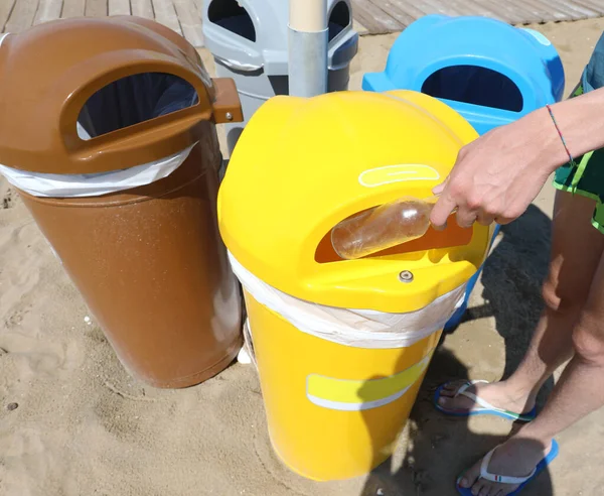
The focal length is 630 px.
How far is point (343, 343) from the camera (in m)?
1.18
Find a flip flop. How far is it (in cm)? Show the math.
Pixel: (480, 403)
Endpoints: (434, 394), (534, 418)
Size in the image = √((534 − 434)² + (418 − 394)²) = 103 px
True size ≈ 28.6 cm
Distance from the camera = focal length × true size ÷ size in the image = 630 × 28.6 ÷ 103 = 174.9 cm
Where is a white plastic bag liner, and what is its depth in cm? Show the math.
Pixel: (353, 320)
Endpoints: (243, 285), (442, 328)
Size in the image = √((442 − 243)² + (328 − 285)²) = 204 px
True size ≈ 37.4 cm
Distance from the camera = focal length × true size ÷ size in the image = 630 × 37.4 ÷ 204 = 115.5 cm
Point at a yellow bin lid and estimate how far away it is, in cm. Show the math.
Pixel: (341, 183)
Endpoints: (224, 181), (490, 230)
Size in the image = √((490 − 224)² + (230 − 181)²) = 270 px
True size ≈ 48.9 cm
Distance from the camera = focal length × true size ÷ size in the image = 630 × 48.9 ÷ 270 = 114.1 cm
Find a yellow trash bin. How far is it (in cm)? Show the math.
Pixel: (330, 299)
Endpoints: (336, 478), (348, 94)
Size in the image = √((348 − 336)² + (478 − 94)²) = 384 px
True size ≈ 71.5 cm
Distance from the camera = focal length × true size ÷ size in the image = 630 × 71.5 ÷ 384 = 117.3 cm
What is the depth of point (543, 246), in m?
2.38
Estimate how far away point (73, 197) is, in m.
1.31
